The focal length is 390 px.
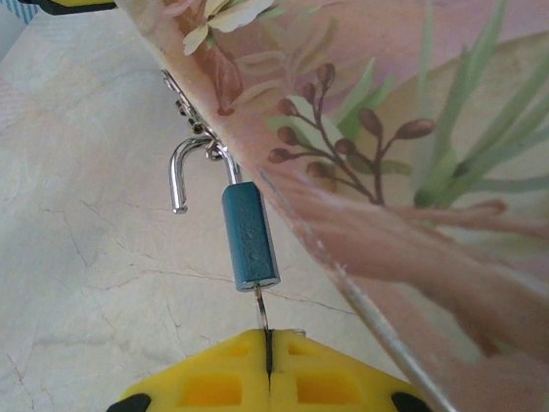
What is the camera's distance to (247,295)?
0.510ft

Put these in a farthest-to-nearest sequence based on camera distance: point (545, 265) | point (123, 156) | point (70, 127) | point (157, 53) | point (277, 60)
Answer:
point (70, 127) > point (123, 156) > point (157, 53) > point (277, 60) > point (545, 265)

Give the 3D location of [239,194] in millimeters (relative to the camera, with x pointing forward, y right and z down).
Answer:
(99, -9, -3)

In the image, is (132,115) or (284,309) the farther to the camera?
(132,115)

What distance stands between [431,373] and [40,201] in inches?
12.02

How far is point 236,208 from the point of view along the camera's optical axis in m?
0.098

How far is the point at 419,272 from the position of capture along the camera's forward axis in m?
0.044

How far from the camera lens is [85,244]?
0.226 m

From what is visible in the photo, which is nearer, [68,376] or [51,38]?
[68,376]

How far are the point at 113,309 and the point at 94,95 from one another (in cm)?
19.8

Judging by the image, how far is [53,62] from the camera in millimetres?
399

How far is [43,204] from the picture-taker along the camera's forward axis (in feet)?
0.896

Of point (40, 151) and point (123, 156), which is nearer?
point (123, 156)

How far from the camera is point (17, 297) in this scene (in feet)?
0.779

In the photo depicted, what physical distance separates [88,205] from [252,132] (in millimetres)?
210

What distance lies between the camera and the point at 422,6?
0.061 m

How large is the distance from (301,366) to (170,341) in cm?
10.8

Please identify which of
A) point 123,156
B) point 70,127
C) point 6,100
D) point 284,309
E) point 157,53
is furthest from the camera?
point 6,100

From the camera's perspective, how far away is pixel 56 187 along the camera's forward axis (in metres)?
0.275

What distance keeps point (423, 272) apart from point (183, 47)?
3.02 inches

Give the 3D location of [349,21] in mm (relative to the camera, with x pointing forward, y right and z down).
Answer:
(68, 13, -33)

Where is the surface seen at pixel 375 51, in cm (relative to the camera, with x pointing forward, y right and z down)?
(6.2, 1.6, -2.5)

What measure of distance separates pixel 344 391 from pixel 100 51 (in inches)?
14.47
